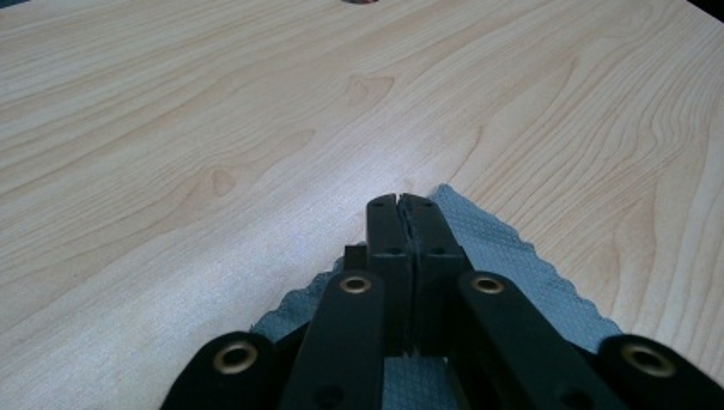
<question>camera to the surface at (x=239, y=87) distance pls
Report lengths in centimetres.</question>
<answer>Around 21.9 cm</answer>
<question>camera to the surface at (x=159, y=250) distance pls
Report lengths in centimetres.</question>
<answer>Around 17.0 cm</answer>
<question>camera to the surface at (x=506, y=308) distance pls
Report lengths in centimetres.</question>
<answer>Around 6.6 cm</answer>
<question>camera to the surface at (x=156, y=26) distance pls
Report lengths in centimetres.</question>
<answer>Around 23.3 cm</answer>
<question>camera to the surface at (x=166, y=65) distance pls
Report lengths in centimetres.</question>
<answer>Around 22.0 cm</answer>
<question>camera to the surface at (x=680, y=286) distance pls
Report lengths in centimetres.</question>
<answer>Around 19.7 cm</answer>
